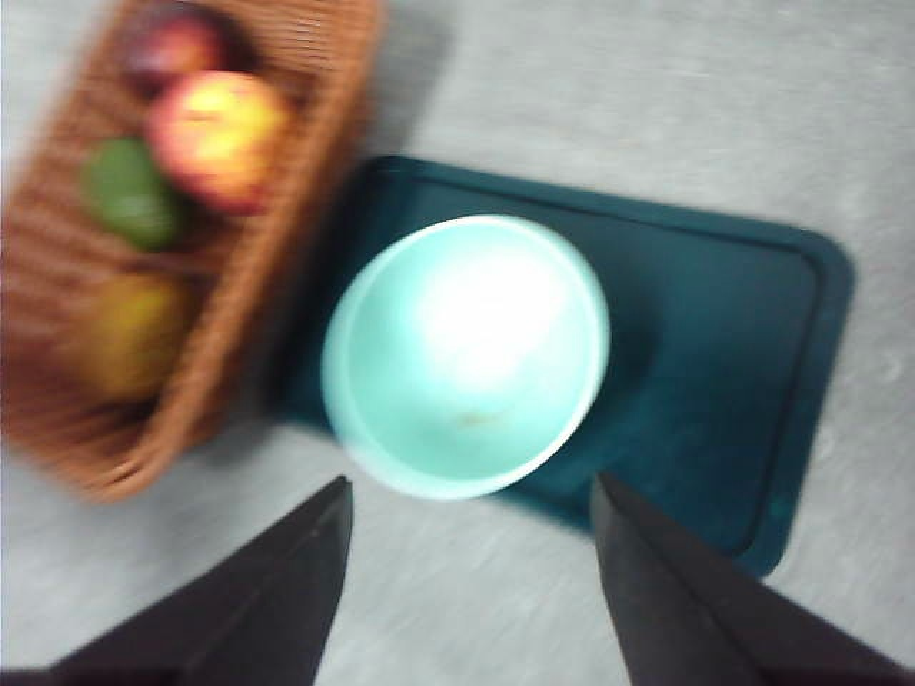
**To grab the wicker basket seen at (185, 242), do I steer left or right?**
Left.

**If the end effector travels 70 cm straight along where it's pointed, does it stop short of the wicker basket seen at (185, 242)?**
No.

